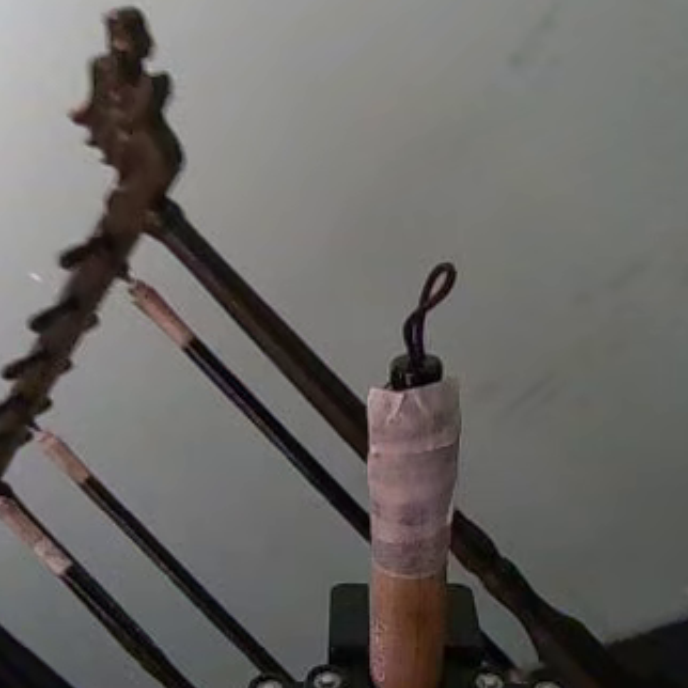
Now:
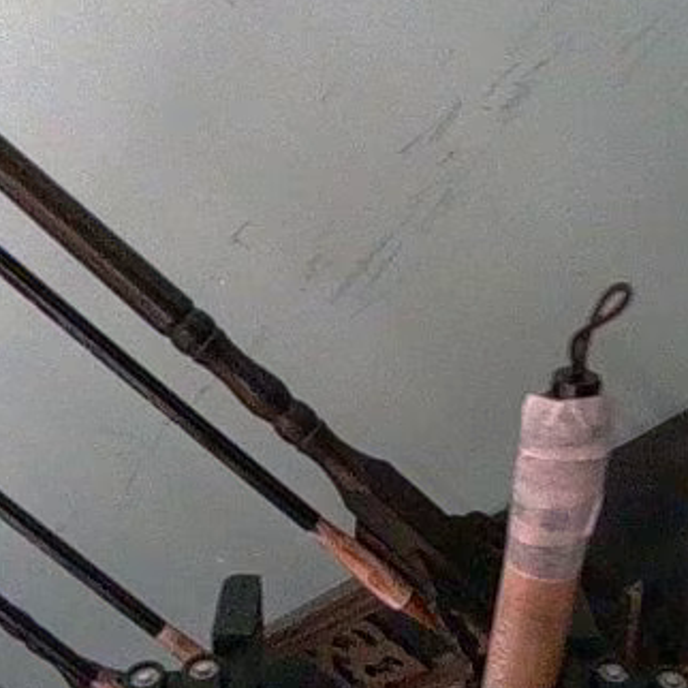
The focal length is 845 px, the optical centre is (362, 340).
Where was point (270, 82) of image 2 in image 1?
[465, 223]
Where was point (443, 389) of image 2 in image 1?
[598, 513]
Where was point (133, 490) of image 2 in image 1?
[277, 563]
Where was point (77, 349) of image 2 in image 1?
[245, 431]
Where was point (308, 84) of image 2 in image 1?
[502, 229]
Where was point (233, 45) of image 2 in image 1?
[435, 189]
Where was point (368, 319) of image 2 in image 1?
[532, 440]
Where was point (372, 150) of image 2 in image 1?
[557, 293]
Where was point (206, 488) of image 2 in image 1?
[348, 571]
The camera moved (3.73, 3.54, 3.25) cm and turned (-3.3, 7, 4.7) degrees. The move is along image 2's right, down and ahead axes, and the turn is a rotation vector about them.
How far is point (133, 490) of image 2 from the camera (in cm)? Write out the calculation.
Match in image 1: (277, 563)
Lens distortion: small
Without the rotation = (277, 563) rotated by (3.3, -7, -4.7) degrees = (190, 526)
Shift in x = 190 - 133 = 57 px
Pixels from centre = 190 - 362 = -172 px
Depth = (focal length * move right - pixels from centre * move ahead) / shift = (845 * 3.73 - (-172) * 3.25) / 57 = (3151.85 - (-559)) / 57 = 3710.85 / 57 = 65.1 cm
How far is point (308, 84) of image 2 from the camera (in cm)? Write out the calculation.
Match in image 1: (502, 229)
Lens distortion: small
Without the rotation = (502, 229) rotated by (3.3, -7, -4.7) degrees = (387, 174)
Shift in y = 174 - 84 = 90 px
Pixels from centre = 174 - 340 = -166 px
Depth = (focal length * move down - pixels from centre * move ahead) / shift = (845 * 3.54 - (-166) * 3.25) / 90 = (2991.3 - (-539.5)) / 90 = 3530.8 / 90 = 39.2 cm
